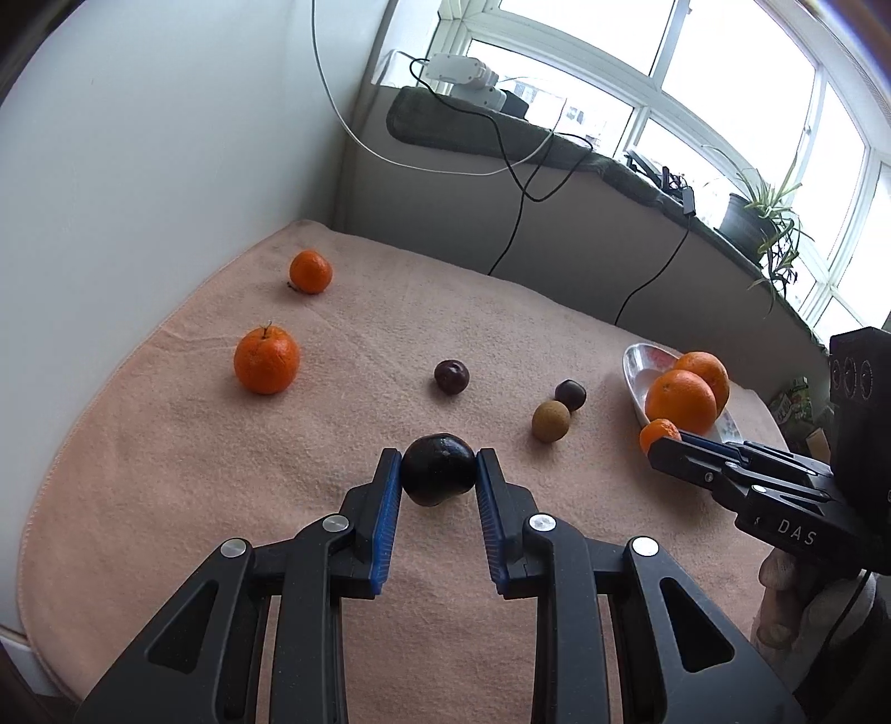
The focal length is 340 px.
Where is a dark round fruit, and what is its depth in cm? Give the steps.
Location: (437, 468)
Edge pixels: (424, 437), (449, 497)
Span in the image = √((449 − 424)² + (497 − 437)²) = 65 px
Real span ≈ 2.2 cm
Distance from the camera = focal length × real span ÷ span in the image = 340 × 2.2 ÷ 65 = 11.5 cm
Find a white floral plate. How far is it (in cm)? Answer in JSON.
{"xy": [645, 360], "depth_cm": 30.9}
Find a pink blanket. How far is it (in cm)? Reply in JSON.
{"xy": [177, 461], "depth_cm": 13.3}
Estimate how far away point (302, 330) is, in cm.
23.2
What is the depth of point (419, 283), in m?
0.324
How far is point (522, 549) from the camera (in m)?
0.073
